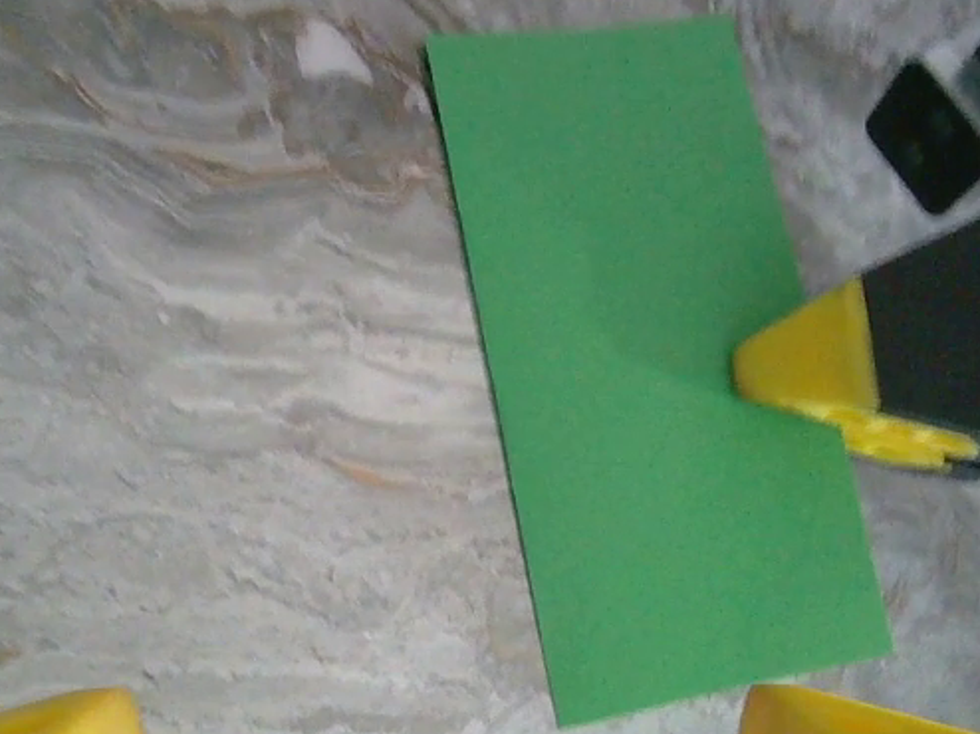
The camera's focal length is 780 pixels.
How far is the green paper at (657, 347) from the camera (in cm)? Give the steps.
Actual size ≈ 20.0 cm
Opposite edges: (594, 32), (725, 687)
Size in the image = √((725 - 594)² + (687 - 32)²) = 668 px
Depth = focal length × actual size / size in the image = 780 × 20.0 / 668 = 23.4 cm
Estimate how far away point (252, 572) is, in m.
0.170
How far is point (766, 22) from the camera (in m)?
0.334
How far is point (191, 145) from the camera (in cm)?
18.0
